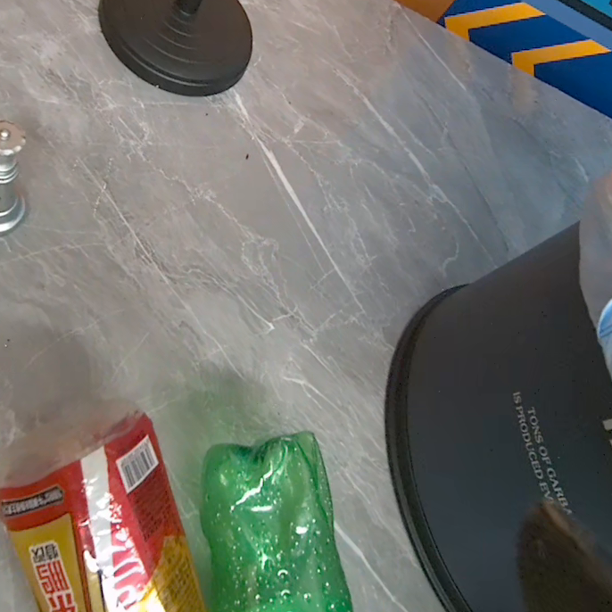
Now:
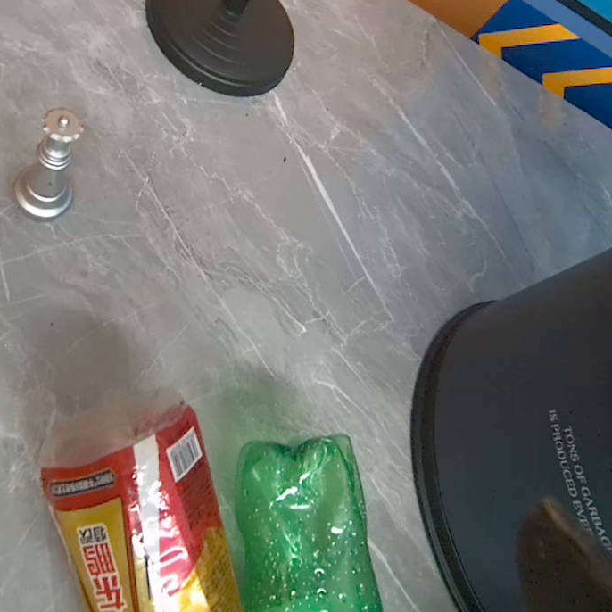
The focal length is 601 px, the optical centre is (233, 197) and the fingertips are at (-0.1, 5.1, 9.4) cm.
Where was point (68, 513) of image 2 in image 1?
[19, 533]
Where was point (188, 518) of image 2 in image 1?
[143, 529]
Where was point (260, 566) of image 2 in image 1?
[225, 572]
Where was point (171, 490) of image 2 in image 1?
[123, 502]
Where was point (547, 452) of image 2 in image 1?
[513, 435]
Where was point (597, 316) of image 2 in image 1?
[555, 295]
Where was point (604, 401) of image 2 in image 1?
[565, 379]
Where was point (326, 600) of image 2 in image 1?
[291, 602]
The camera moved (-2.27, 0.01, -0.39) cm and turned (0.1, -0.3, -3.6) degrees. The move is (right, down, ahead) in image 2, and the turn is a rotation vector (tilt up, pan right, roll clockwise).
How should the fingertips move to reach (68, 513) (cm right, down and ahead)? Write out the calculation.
Same point in image 1: (19, 533)
Lens distortion: small
Without the rotation = (19, 533) rotated by (-0.1, 0.3, 3.6) degrees = (2, 520)
Disparity in x = 2 − 68 = -66 px
Pixels from centre = 2 − 233 = -231 px
Depth = (focal length × move right − pixels from centre × move ahead) ÷ disparity = (601 × (-2.27) − (-231) × (-0.39)) ÷ (-66) = (-1364.27 − 90.09) ÷ (-66) = -1454.36 ÷ (-66) = 22.0 cm
Right of the camera ≈ -6.1 cm
Down from the camera ≈ 10.8 cm
From the fingertips = (right, down, depth) − fingertips = (-6.1, 10.8, 22.0) − (-0.1, 5.1, 9.4) = (-6.0, 5.7, 12.6) cm
Is that point where the fingertips would close? no
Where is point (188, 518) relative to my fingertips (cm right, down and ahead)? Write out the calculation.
Same point in image 1: (143, 529)
Lens distortion: small
Without the rotation = (143, 529) rotated by (-0.1, 0.3, 3.6) degrees = (125, 524)
Disparity in x = 125 − 188 = -63 px
Pixels from centre = 125 − 233 = -108 px
Depth = (focal length × move right − pixels from centre × move ahead) ÷ disparity = (601 × (-2.27) − (-108) × (-0.39)) ÷ (-63) = (-1364.27 − 42.12) ÷ (-63) = -1406.39 ÷ (-63) = 22.3 cm
Right of the camera ≈ -1.7 cm
Down from the camera ≈ 11.2 cm
From the fingertips = (right, down, depth) − fingertips = (-1.7, 11.2, 22.3) − (-0.1, 5.1, 9.4) = (-1.6, 6.1, 12.9) cm
Is that point where the fingertips would close? no
